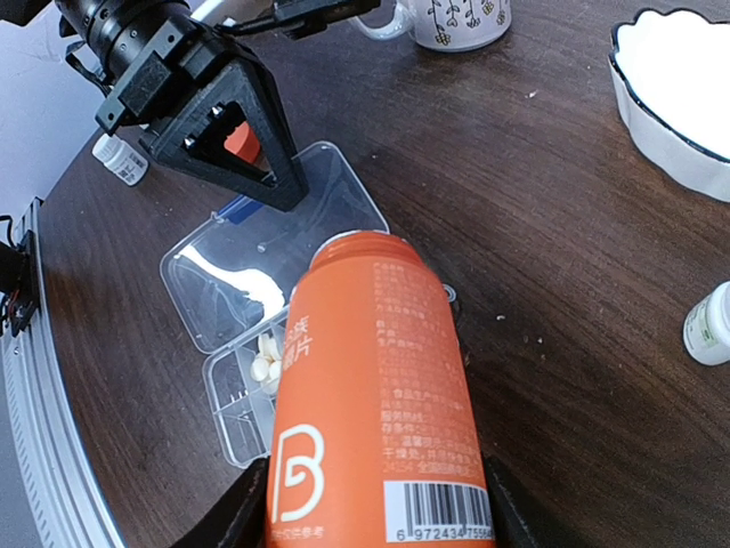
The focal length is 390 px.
Report the depth difference of the spot at (540, 39) with respect to the spot at (435, 501). Report lengths in cm.
The spot at (540, 39) sits 18.0 centimetres further back.
What's the depth to the white scalloped bowl at (673, 91) (cm)?
Roughly 15.4 centimetres.
How far off is the spot at (534, 19) from whoever took this picture (cm)?
25.2 centimetres.
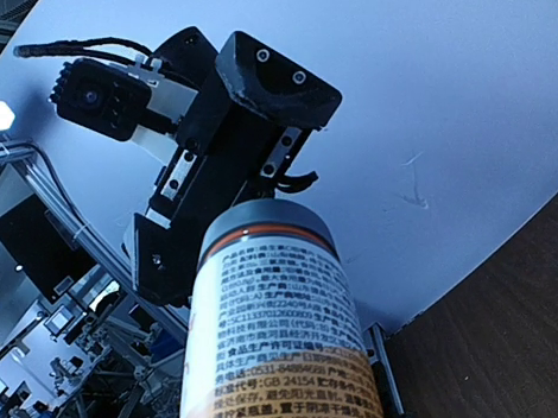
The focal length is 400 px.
What's the depth to the spot at (514, 244) (cm)?
Roughly 60.5 centimetres.
How far off is the spot at (2, 31) from whoever took this picture (cm)?
188.5 centimetres.
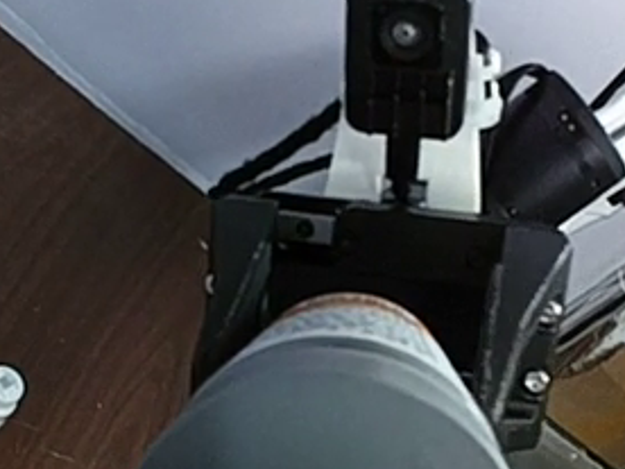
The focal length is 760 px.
What's the depth to the spot at (175, 30) (cm)?
Roughly 76.3 centimetres.
How far off is the spot at (422, 291) from whoever took this picture (cm)?
23.0 centimetres.
